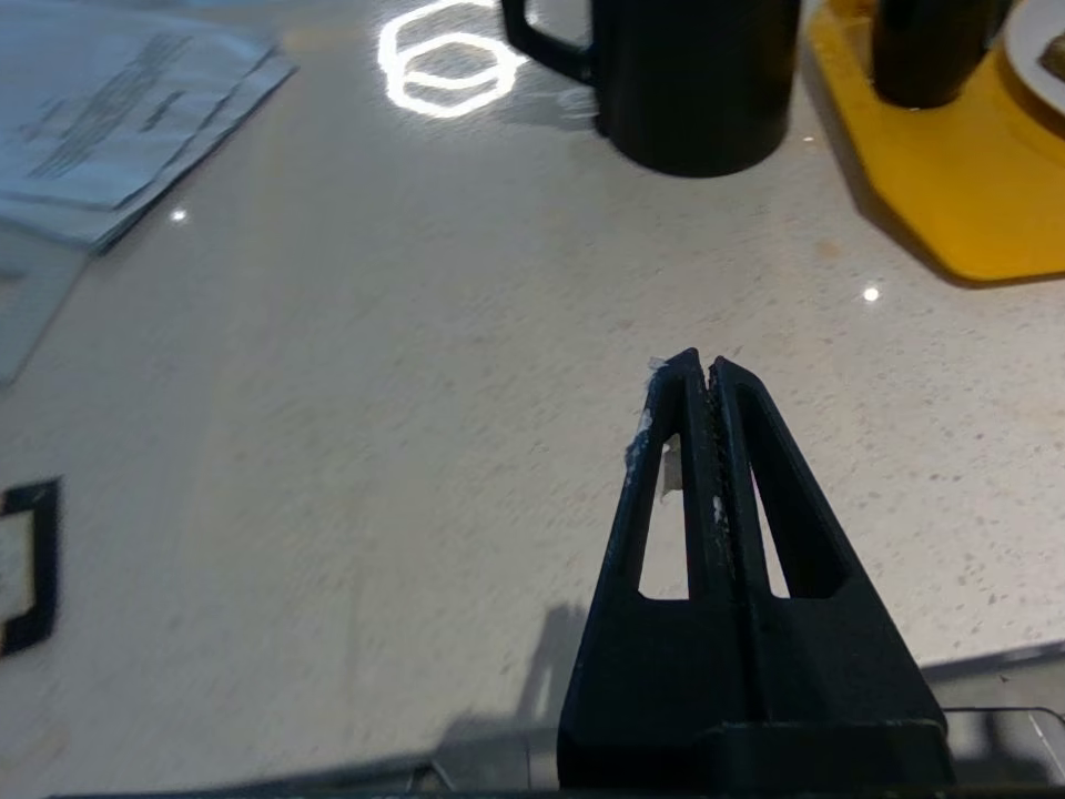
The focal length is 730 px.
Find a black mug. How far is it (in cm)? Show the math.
Pixel: (931, 34)
Edges: (872, 53), (984, 53)
Span in pixels = 984 - 872 = 112 px
Physical span ~ 7.3 cm
Depth = focal length * physical span / span in pixels = 730 * 7.3 / 112 = 47.6 cm
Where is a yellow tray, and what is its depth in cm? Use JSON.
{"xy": [1030, 201], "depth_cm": 46.2}
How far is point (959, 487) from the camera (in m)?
0.361
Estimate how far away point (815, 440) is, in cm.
37.6
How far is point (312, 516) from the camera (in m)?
0.358
